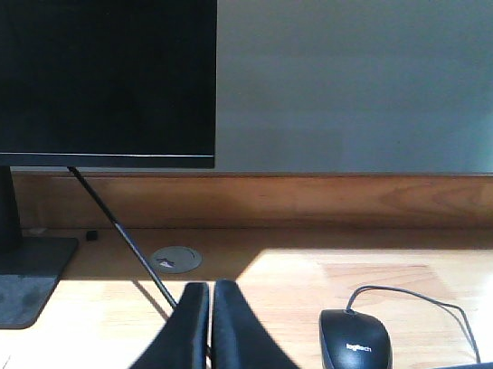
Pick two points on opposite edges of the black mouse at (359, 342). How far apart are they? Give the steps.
Actual size ≈ 6.1 cm
Edge pixels: (321, 347), (389, 339)
Size in the image = √((389 - 321)² + (347 - 339)²) = 68 px
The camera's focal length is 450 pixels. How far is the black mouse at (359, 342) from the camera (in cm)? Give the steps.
Depth = focal length · actual size / size in the image = 450 · 6.1 / 68 = 40.4 cm
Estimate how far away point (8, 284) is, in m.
0.512
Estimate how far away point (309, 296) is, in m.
0.513
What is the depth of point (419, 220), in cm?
66.8
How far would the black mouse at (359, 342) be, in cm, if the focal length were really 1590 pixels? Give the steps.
Depth = focal length · actual size / size in the image = 1590 · 6.1 / 68 = 142.6 cm
